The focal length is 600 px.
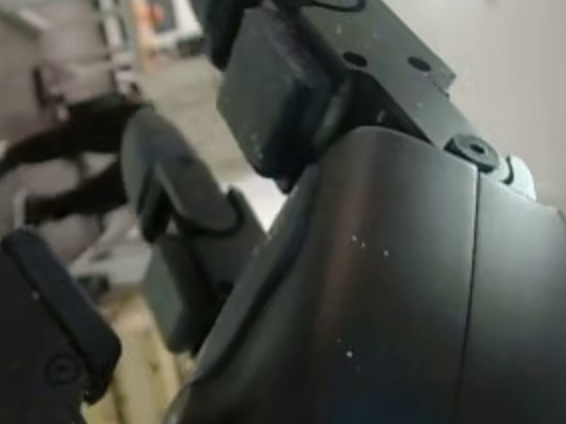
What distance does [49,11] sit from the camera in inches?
145.58

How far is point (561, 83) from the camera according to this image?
2767 millimetres

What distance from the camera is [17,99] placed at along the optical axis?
11.510ft

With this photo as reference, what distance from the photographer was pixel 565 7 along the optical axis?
2.73 meters
